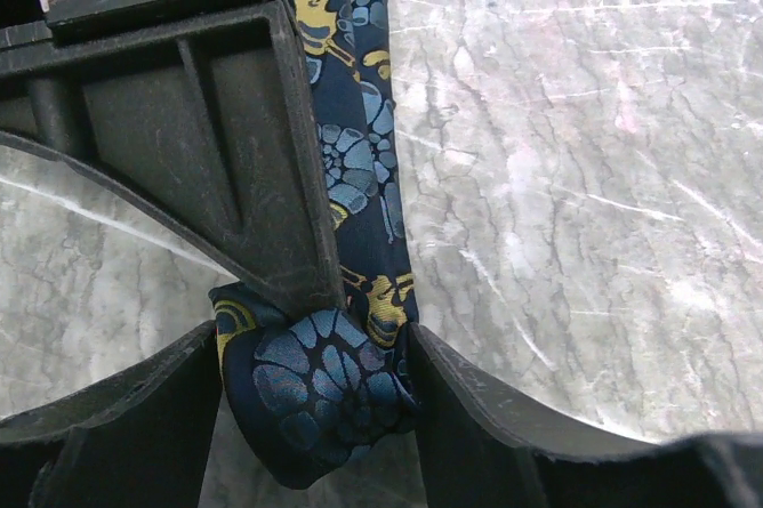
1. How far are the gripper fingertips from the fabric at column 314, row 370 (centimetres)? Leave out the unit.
3.4
